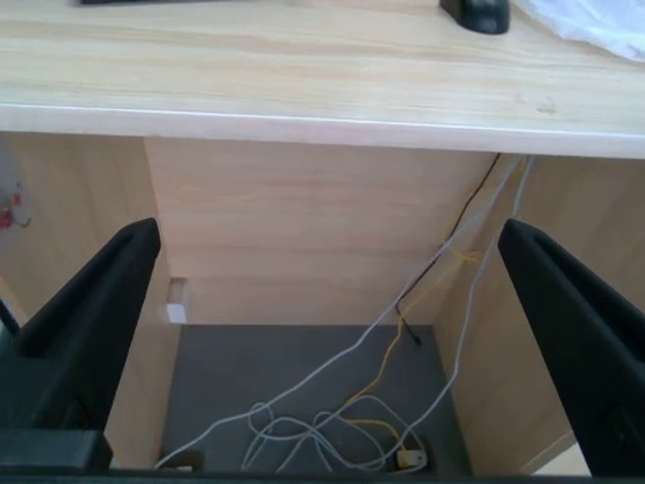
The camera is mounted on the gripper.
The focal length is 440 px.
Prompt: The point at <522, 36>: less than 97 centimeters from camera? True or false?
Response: true

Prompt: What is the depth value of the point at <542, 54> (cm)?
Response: 38.9 centimeters

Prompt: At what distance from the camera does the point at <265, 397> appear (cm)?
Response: 121.9 centimeters

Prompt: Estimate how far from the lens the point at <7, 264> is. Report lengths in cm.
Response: 41.2 centimeters

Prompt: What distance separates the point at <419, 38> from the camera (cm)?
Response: 38.7 centimeters

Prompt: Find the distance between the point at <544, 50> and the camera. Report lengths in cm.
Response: 40.2 centimeters

